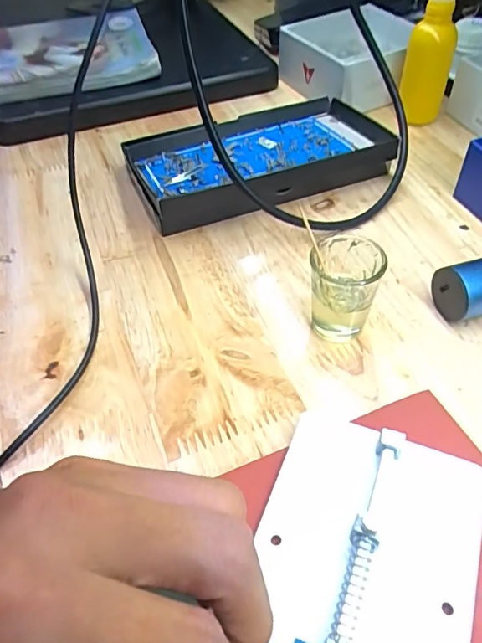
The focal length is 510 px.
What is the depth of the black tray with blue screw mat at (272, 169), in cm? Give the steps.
Opposite edges: (140, 195), (393, 133)
Real size ≈ 18.8 cm
Size in the image = √((393 − 140)² + (195 − 133)²) = 260 px
Depth = focal length × real size ÷ size in the image = 510 × 18.8 ÷ 260 = 36.9 cm
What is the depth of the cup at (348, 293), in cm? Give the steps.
Opposite edges: (348, 232), (348, 339)
Real size ≈ 5.5 cm
Size in the image = 339 − 232 = 107 px
Depth = focal length × real size ÷ size in the image = 510 × 5.5 ÷ 107 = 26.2 cm
